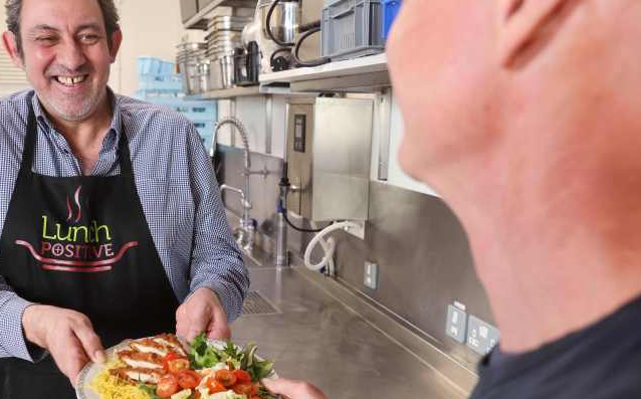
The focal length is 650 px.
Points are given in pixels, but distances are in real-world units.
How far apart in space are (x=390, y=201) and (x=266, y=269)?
3.20 ft

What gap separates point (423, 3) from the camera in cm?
47

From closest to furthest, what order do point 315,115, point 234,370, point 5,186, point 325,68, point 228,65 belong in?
point 234,370, point 5,186, point 325,68, point 315,115, point 228,65

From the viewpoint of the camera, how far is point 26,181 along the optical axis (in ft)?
4.94

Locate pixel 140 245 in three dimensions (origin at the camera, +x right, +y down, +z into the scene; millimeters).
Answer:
(-446, 114, 1560)

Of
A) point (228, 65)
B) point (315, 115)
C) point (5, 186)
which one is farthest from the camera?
point (228, 65)

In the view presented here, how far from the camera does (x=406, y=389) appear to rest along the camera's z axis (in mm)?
1914

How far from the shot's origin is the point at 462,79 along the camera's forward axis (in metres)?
0.44

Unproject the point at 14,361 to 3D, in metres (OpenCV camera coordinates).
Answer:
(-0.70, 0.37, 1.41)

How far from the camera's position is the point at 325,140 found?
2529 millimetres

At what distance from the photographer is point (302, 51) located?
2399mm

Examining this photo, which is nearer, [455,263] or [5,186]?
[5,186]

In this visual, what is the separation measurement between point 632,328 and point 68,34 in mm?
1483

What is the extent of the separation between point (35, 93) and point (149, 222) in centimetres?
45

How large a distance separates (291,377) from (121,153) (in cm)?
84

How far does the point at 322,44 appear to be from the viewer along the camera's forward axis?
201cm

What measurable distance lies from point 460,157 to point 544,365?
0.48ft

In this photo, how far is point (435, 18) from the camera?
45cm

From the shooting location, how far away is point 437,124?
0.46 m

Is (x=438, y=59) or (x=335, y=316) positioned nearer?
(x=438, y=59)

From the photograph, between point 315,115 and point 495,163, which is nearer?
point 495,163

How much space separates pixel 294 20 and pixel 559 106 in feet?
6.95

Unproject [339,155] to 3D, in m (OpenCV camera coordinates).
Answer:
(0.07, -0.17, 2.53)
